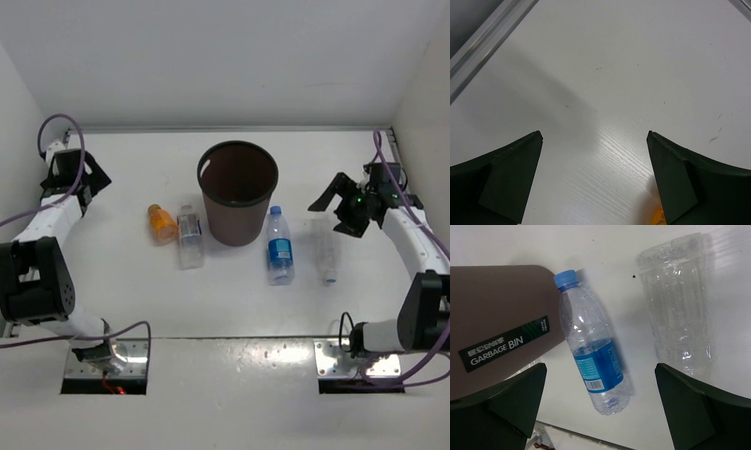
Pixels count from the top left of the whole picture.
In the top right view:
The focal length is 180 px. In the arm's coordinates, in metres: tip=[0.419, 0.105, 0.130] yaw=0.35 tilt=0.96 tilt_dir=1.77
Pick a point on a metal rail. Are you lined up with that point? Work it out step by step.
Metal rail: pixel (488, 37)
Going straight down, the gripper lands at: (579, 131)
Gap right in the image ≈ -0.127 m
Gap up in the image ≈ 0.131 m
Image right, in the arm's axes = (cos(yaw), sin(yaw)) = (cos(0.35), sin(0.35)) = (0.939, 0.343)
Image up, in the arm's axes = (-sin(yaw), cos(yaw)) = (-0.343, 0.939)
Move = gap right × image right + gap up × image up = -0.127 × (0.939, 0.343) + 0.131 × (-0.343, 0.939) = (-0.164, 0.079) m
Target = tip + move = (0.419, 0.105) + (-0.164, 0.079) = (0.255, 0.184) m
Distance to move = √((-0.164)² + 0.079²) = 0.182 m
Lined up (within 0.02 m)? 0.182 ≥ 0.02, so no
